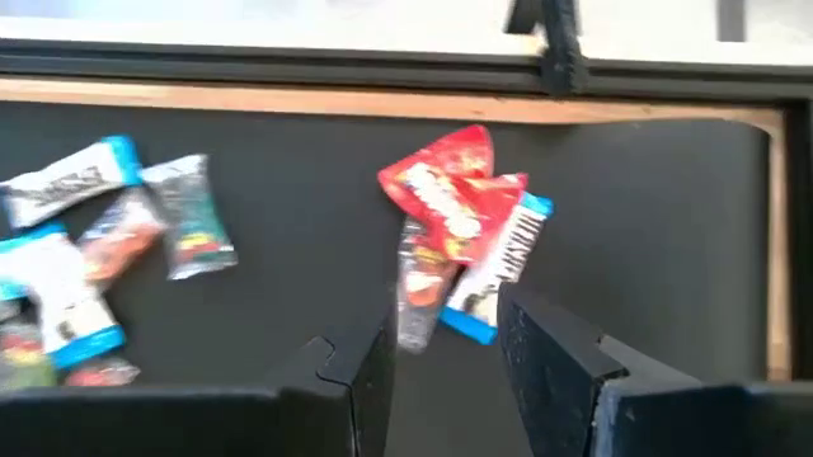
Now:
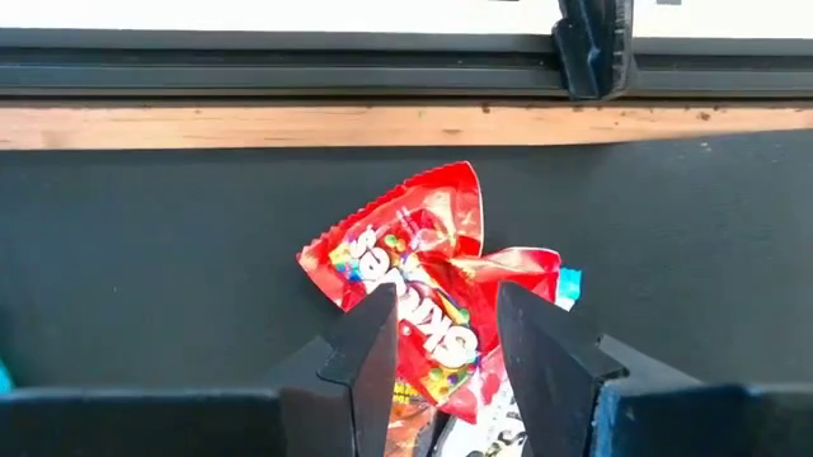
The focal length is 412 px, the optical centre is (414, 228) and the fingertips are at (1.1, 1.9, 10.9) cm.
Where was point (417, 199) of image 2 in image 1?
[452, 146]
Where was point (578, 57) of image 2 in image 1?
[550, 68]
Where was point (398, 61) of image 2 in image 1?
[445, 68]
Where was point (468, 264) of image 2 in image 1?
[477, 182]
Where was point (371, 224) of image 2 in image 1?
[423, 157]
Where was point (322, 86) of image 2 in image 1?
[399, 81]
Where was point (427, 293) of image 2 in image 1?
[451, 196]
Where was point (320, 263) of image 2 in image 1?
[390, 179]
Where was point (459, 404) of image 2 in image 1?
[466, 259]
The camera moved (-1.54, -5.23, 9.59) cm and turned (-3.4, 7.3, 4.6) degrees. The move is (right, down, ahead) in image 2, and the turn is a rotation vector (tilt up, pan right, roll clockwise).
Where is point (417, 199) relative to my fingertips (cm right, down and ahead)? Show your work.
In image 1: (452, 146)
Lens distortion: small
Corrected for the turn = (452, 146) rotated by (3.4, -7.3, -4.6) degrees = (392, 120)
Parallax in y = 120 − 199 = -79 px
Pixels from centre = 120 − 228 = -108 px
Depth = (focal length × move down − pixels from centre × move ahead) ÷ parallax = (412 × (-5.23) − (-108) × 9.59) ÷ (-79) = (-2154.76 − (-1035.72)) ÷ (-79) = -1119.04 ÷ (-79) = 14.2 cm
Right of the camera = (x − centre x) × depth ÷ focal length = (417 − 414) × 14.2 ÷ 412 = 0.1 cm
Down from the camera = (y − centre y) × depth ÷ focal length = (199 − 228) × 14.2 ÷ 412 = -1.0 cm
Offset = (right, down, depth) − fingertips = (0.1, -1.0, 14.2) − (1.1, 1.9, 10.9) = (-1.0, -2.9, 3.3) cm
Between the fingers? no
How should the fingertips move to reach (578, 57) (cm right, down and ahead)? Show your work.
In image 1: (550, 68)
Lens distortion: small
Corrected for the turn = (550, 68) rotated by (3.4, -7.3, -4.6) degrees = (483, 36)
Parallax in x = 483 − 578 = -95 px
Pixels from centre = 483 − 414 = 69 px
Depth = (focal length × move right − pixels from centre × move ahead) ÷ parallax = (412 × (-1.54) − 69 × 9.59) ÷ (-95) = (-634.48 − 661.71) ÷ (-95) = -1296.19 ÷ (-95) = 13.6 cm
Right of the camera = (x − centre x) × depth ÷ focal length = (578 − 414) × 13.6 ÷ 412 = 5.4 cm
Down from the camera = (y − centre y) × depth ÷ focal length = (57 − 228) × 13.6 ÷ 412 = -5.6 cm
Offset = (right, down, depth) − fingertips = (5.4, -5.6, 13.6) − (1.1, 1.9, 10.9) = (4.3, -7.5, 2.7) cm
Between the fingers? no
